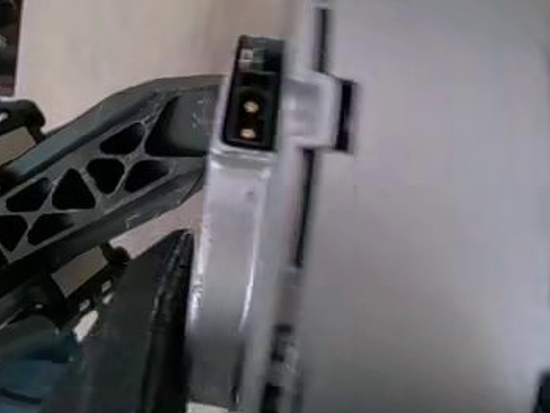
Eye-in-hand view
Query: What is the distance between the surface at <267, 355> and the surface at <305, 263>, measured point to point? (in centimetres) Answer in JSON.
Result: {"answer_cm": 1.1}
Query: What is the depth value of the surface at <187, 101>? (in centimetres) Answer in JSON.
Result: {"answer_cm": 13.2}
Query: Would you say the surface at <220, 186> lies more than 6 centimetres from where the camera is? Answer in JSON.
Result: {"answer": true}
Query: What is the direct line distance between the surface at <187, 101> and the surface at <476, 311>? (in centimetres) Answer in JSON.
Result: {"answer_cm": 8.5}
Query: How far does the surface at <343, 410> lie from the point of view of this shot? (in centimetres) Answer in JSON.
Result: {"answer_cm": 6.6}
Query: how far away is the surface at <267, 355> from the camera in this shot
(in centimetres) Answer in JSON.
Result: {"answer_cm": 6.8}
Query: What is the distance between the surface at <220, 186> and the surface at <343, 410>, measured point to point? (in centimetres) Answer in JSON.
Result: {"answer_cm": 2.8}
